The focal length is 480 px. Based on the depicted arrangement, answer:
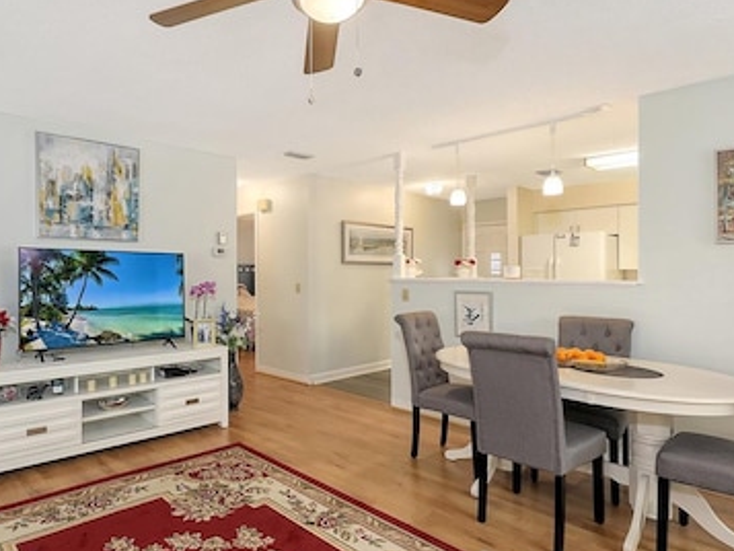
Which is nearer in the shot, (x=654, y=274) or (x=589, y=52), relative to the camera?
(x=589, y=52)

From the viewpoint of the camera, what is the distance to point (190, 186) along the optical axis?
13.2 feet

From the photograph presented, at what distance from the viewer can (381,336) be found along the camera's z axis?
6.38m

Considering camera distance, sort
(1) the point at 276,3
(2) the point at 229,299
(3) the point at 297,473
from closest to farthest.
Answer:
(1) the point at 276,3 < (3) the point at 297,473 < (2) the point at 229,299

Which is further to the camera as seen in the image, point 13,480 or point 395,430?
point 395,430

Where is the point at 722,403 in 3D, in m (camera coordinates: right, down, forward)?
(1.35, 0.52, 2.27)

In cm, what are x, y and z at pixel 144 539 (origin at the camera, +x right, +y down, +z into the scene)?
(-103, 121, 201)

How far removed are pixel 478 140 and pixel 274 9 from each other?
2.68m

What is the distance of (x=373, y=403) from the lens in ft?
15.2

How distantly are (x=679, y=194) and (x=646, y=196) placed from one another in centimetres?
16

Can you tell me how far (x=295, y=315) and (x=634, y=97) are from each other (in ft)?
11.9

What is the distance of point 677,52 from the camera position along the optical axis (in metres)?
2.83

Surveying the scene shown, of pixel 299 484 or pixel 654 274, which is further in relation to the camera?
pixel 654 274

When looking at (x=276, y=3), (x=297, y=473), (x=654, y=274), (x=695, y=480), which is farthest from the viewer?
(x=654, y=274)

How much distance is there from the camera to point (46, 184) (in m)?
3.05

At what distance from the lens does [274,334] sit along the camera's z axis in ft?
18.9

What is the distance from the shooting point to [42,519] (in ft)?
6.79

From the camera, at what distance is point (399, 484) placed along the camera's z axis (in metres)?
2.90

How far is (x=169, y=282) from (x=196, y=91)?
59.6 inches

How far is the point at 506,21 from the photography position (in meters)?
2.36

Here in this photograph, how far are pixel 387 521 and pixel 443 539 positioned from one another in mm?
264

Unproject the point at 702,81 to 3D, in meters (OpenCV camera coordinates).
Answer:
(1.85, -1.12, 3.28)

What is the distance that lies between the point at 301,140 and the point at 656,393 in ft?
9.68
